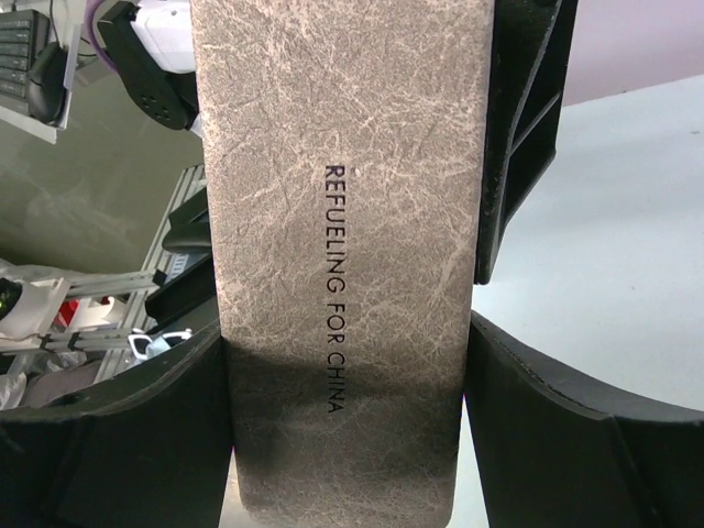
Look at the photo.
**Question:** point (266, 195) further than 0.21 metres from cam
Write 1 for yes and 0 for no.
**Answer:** 0

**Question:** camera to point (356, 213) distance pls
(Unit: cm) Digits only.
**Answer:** 10.3

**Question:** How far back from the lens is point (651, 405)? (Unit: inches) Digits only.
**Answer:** 2.6

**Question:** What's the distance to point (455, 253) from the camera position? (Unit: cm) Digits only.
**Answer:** 10.4

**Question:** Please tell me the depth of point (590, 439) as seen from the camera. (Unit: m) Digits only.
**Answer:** 0.063

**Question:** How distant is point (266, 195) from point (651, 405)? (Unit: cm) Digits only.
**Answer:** 8.7

